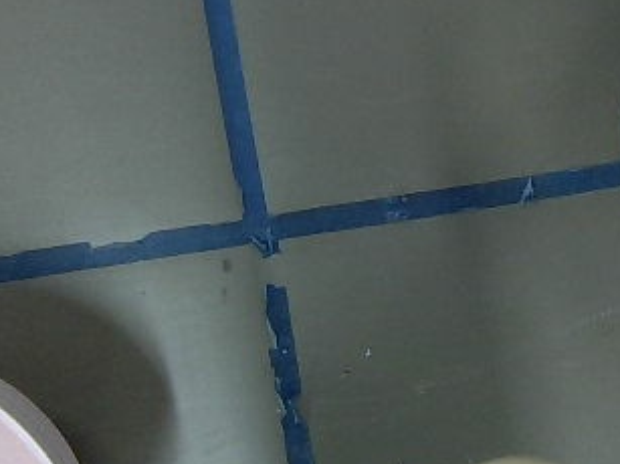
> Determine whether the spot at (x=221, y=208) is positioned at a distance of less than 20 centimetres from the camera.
No.
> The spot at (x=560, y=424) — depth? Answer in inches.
14.4 inches.
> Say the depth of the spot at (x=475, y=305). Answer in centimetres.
36.1 centimetres.
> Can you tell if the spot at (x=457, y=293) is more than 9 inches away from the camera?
Yes.
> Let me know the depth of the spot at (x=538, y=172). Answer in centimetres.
35.5 centimetres.
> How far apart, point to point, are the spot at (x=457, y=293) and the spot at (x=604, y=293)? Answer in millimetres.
59 millimetres.
